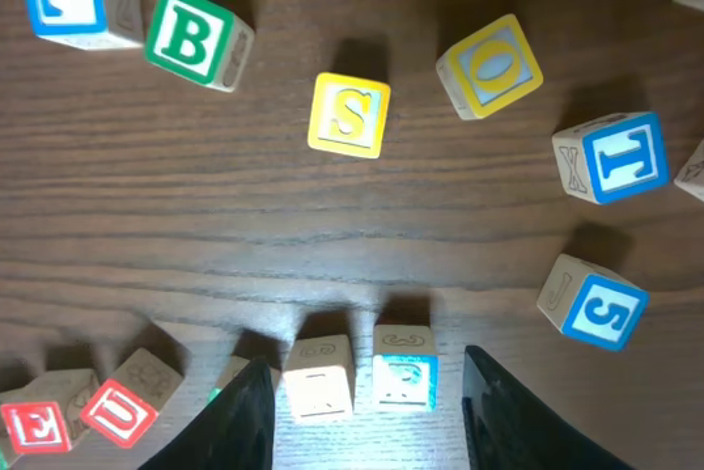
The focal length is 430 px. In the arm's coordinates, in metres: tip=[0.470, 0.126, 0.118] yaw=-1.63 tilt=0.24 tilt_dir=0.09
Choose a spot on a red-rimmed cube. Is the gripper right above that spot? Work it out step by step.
Red-rimmed cube: at (47, 428)
Spot straight below the gripper: (365, 256)
Error right in the image ≈ -0.159 m
Error up in the image ≈ -0.086 m
Image right, in the arm's axes = (cos(yaw), sin(yaw)) = (cos(-1.63), sin(-1.63)) = (-0.059, -0.998)
Image up, in the arm's axes = (-sin(yaw), cos(yaw)) = (0.998, -0.059)
Move = error right * image right + error up * image up = -0.159 * (-0.059, -0.998) + (-0.086) * (0.998, -0.059) = (-0.076, 0.164) m
New position = tip + move = (0.470, 0.126) + (-0.076, 0.164) = (0.394, 0.290) m
Length of the move = sqrt((-0.076)^2 + 0.164^2) = 0.181 m
Lined up (within 0.02 m)? 0.181 >= 0.02, so no
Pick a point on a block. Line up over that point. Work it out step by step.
Block: at (590, 301)
Spot straight below the gripper: (365, 256)
Error right in the image ≈ 0.099 m
Error up in the image ≈ -0.012 m
Image right, in the arm's axes = (cos(yaw), sin(yaw)) = (cos(-1.63), sin(-1.63)) = (-0.059, -0.998)
Image up, in the arm's axes = (-sin(yaw), cos(yaw)) = (0.998, -0.059)
Move = error right * image right + error up * image up = 0.099 * (-0.059, -0.998) + (-0.012) * (0.998, -0.059) = (-0.018, -0.098) m
New position = tip + move = (0.470, 0.126) + (-0.018, -0.098) = (0.452, 0.028) m
Length of the move = sqrt((-0.018)^2 + (-0.098)^2) = 0.100 m
Lined up already (within 0.02 m)? 0.100 >= 0.02, so no
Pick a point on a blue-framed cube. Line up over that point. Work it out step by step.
Blue-framed cube: at (88, 24)
Spot straight below the gripper: (365, 256)
Error right in the image ≈ -0.110 m
Error up in the image ≈ 0.101 m
Image right, in the arm's axes = (cos(yaw), sin(yaw)) = (cos(-1.63), sin(-1.63)) = (-0.059, -0.998)
Image up, in the arm's axes = (-sin(yaw), cos(yaw)) = (0.998, -0.059)
Move = error right * image right + error up * image up = -0.110 * (-0.059, -0.998) + 0.101 * (0.998, -0.059) = (0.107, 0.104) m
New position = tip + move = (0.470, 0.126) + (0.107, 0.104) = (0.577, 0.230) m
Length of the move = sqrt(0.107^2 + 0.104^2) = 0.149 m
Lined up already (within 0.02 m)? 0.149 >= 0.02, so no
